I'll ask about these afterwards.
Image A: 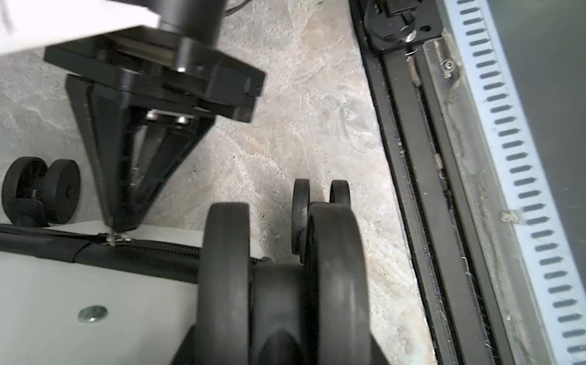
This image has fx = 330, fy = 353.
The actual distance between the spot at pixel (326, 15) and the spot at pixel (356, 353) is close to 14 in.
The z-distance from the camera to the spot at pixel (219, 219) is 3 in.
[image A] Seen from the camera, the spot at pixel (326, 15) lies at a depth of 14 in.
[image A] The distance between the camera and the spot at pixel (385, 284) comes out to 13 in.
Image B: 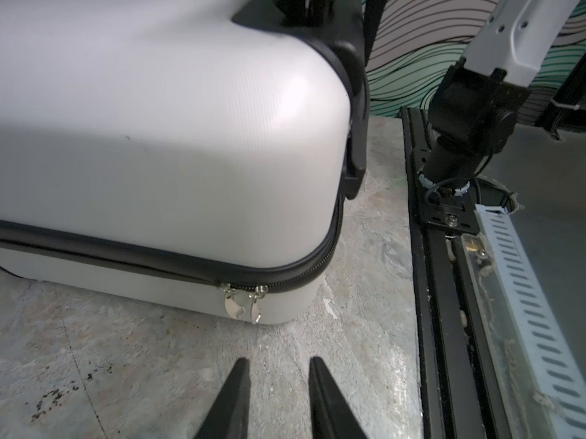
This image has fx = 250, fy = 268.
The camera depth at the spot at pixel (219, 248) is 5 in.
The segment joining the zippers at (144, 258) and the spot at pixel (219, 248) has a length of 2 in.
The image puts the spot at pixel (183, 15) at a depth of 5 in.
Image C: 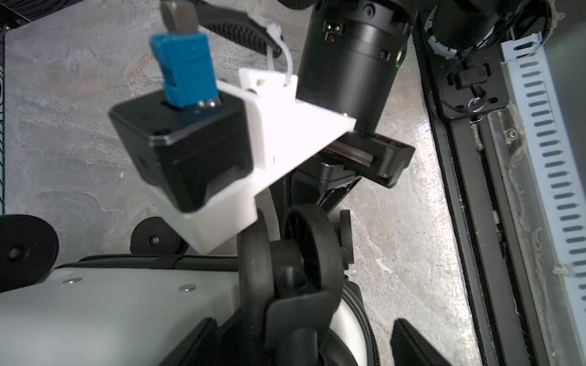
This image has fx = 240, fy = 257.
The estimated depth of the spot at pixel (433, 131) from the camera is 11 in.
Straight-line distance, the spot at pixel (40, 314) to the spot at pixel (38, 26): 23 in.
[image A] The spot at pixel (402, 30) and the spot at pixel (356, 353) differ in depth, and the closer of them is the spot at pixel (356, 353).
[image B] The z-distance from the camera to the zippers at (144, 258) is 5 in.
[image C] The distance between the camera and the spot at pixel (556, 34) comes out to 10 in.
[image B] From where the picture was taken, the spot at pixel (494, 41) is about 10 in away.
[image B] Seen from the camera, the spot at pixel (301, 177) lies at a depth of 4 in.
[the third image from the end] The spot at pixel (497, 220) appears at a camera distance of 12 in.
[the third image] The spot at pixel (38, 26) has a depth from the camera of 18 in.
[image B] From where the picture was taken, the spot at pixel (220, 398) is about 3 in away.
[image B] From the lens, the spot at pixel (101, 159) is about 4 in away.
